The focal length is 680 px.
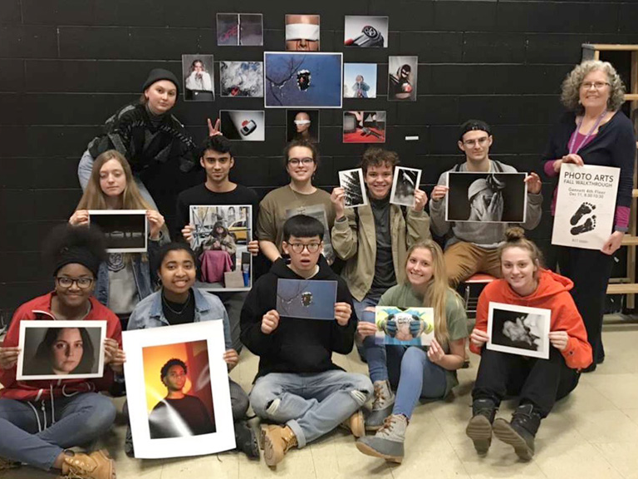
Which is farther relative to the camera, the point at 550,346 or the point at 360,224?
the point at 360,224

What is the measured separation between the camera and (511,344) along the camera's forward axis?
2974mm

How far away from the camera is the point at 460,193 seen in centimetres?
372

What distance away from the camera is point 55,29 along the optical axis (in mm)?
3857

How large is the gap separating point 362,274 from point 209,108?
1.34m

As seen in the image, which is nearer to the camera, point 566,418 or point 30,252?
point 566,418

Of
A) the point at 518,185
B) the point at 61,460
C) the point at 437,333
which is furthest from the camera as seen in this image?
the point at 518,185

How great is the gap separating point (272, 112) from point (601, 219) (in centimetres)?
194

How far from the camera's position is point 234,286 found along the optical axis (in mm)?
3731

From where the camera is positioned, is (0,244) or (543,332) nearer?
(543,332)

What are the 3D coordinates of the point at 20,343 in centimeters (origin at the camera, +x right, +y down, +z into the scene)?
(-117, 41, 268)

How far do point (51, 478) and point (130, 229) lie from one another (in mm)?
1192

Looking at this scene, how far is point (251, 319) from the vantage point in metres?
3.06

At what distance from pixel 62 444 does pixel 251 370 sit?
4.06ft

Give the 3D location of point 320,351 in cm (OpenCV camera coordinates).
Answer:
(1, 50, 304)

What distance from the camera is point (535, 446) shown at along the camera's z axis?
9.60ft

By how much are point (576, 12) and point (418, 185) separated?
1558 mm

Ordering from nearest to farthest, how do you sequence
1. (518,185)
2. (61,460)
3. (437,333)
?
(61,460) → (437,333) → (518,185)

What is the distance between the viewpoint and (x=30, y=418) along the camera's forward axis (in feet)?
8.87

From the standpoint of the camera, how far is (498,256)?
12.5 ft

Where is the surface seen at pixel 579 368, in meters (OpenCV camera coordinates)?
(1.17, 0.58, 3.08)

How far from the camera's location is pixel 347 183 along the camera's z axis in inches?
149

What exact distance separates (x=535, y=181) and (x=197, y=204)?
1835 millimetres
